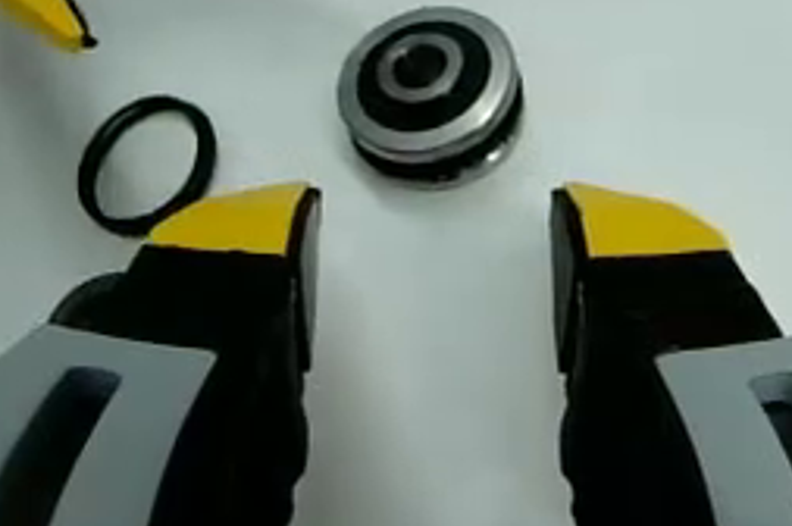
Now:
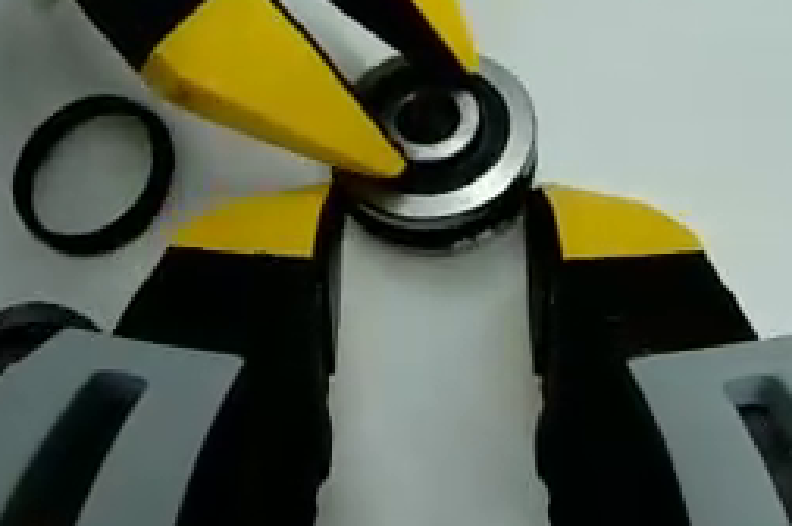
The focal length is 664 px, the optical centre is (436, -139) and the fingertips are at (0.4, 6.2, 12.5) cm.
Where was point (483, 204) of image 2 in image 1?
[473, 131]
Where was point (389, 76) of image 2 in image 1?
[381, 40]
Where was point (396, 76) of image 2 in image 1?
[387, 39]
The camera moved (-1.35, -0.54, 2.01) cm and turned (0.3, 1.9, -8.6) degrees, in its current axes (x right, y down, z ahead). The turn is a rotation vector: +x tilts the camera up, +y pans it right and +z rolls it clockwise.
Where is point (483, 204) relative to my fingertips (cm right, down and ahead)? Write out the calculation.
Same point in image 1: (473, 131)
Lens distortion: significant, but it mostly cancels in the depth
Without the rotation = (473, 131) rotated by (-0.3, -1.9, 8.6) degrees = (410, 136)
Shift in x = 410 - 483 = -73 px
Pixels from centre = 410 - 436 = -26 px
Depth = (focal length × move right - pixels from centre × move ahead) / shift = (664 × (-1.35) - (-26) × 2.01) / (-73) = (-896.4 - (-52.26)) / (-73) = -844.14 / (-73) = 11.6 cm
Right of the camera ≈ 0.9 cm
Down from the camera ≈ 6.6 cm
From the fingertips = (right, down, depth) - fingertips = (0.9, 6.6, 11.6) - (0.4, 6.2, 12.5) = (0.5, 0.4, -0.9) cm
Between the fingers? yes
